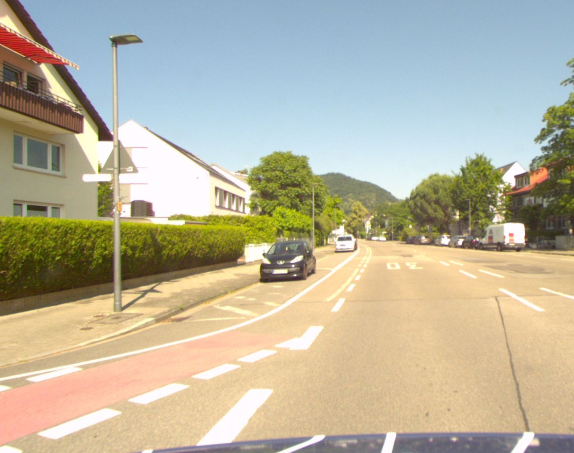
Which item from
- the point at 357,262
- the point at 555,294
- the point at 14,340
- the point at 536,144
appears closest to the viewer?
the point at 14,340

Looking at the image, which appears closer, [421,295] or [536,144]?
[421,295]

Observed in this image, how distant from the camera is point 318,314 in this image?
8.99 meters

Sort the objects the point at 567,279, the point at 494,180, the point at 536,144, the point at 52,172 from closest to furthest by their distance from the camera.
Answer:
the point at 567,279 → the point at 52,172 → the point at 536,144 → the point at 494,180

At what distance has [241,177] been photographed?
50.8 meters

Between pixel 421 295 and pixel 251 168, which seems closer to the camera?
pixel 421 295

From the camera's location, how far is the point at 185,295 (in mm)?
12858

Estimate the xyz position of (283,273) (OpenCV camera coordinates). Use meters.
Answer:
(0.08, 1.65, 14.72)

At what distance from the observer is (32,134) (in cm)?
2043

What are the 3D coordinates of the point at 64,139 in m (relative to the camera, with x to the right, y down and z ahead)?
(-9.60, -3.99, 22.05)

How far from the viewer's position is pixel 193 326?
899 centimetres

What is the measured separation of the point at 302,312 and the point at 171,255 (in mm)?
6994

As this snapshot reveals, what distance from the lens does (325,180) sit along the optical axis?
49098mm

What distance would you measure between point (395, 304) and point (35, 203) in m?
17.0

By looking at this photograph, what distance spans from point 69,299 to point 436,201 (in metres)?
56.2

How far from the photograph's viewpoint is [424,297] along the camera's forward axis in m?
9.96

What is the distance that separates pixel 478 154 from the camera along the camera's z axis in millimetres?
50553

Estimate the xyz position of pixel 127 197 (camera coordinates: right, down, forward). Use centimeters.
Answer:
(-1157, -228, 3621)

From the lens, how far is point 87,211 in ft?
76.8

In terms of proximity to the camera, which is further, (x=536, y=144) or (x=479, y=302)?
(x=536, y=144)

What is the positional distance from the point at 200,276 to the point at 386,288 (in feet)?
27.4

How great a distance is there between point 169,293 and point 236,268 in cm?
849

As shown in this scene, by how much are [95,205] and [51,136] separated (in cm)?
397
